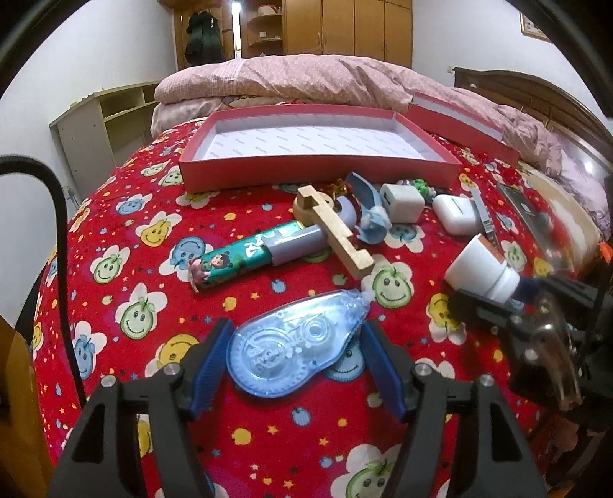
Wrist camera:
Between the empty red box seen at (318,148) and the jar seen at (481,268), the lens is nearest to the jar.
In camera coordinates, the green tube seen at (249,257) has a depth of 13.7 cm.
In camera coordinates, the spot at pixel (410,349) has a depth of 10.9 cm.
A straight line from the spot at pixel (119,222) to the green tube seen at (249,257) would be 14.3 cm long.
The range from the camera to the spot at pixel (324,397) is 9.7 cm.
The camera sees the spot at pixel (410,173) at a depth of 19.4 cm.
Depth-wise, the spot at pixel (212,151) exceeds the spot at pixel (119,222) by 7.6 cm.
